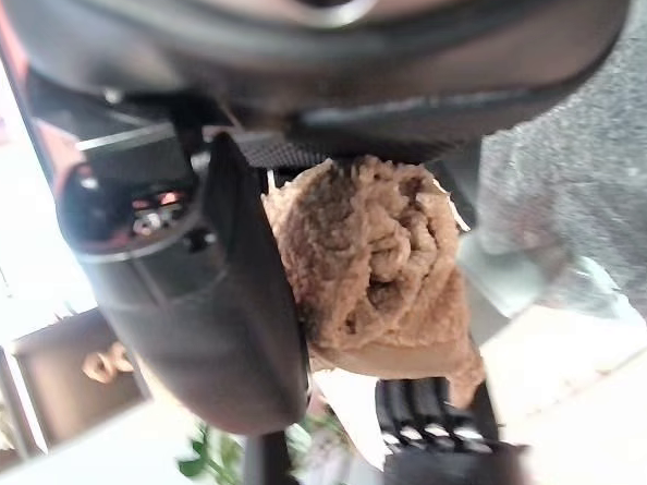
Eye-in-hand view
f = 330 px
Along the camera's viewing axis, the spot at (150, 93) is 4.6 cm out.
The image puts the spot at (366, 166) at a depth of 7.6 cm.
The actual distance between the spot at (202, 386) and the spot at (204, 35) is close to 6.6 cm.
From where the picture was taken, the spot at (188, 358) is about 6.4 cm away.
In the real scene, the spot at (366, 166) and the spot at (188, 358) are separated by 5.6 cm, point to point.
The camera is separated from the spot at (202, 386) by 7.1 cm.
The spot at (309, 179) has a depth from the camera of 8.5 cm.
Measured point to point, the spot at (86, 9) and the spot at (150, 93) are 1.2 cm apart.
